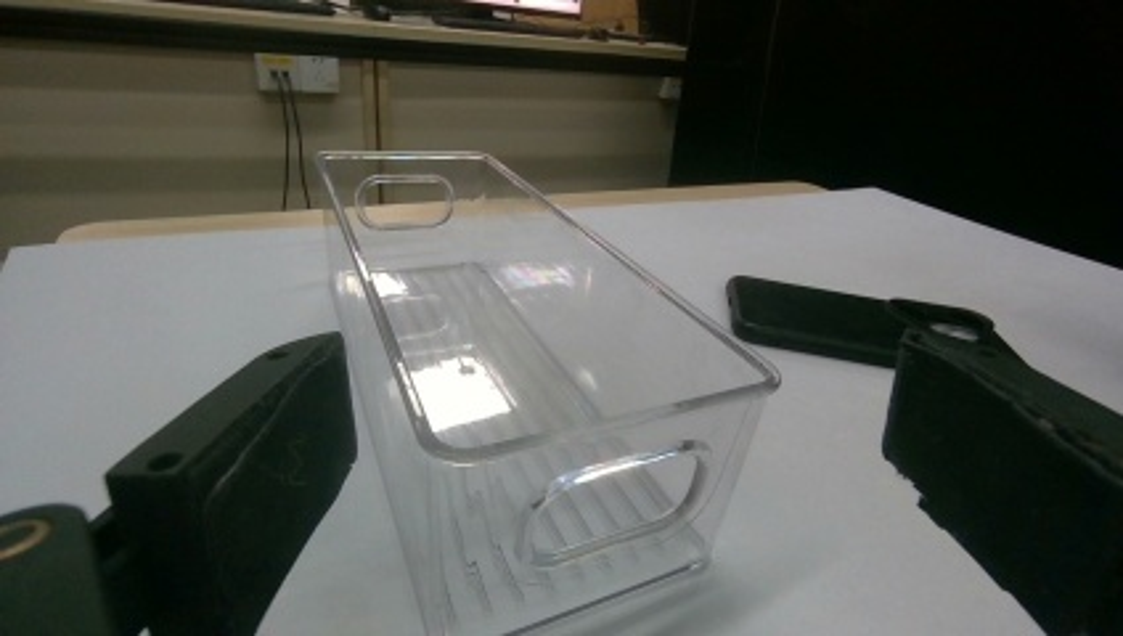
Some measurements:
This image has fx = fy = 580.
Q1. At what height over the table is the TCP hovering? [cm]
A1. 9.9 centimetres.

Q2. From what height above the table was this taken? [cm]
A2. 15.9 centimetres.

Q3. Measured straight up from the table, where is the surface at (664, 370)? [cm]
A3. 4.9 centimetres.

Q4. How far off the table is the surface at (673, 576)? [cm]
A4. 0.0 centimetres.

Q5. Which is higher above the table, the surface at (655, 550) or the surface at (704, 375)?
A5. The surface at (704, 375).

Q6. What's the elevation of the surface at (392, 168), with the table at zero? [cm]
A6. 6.8 centimetres.

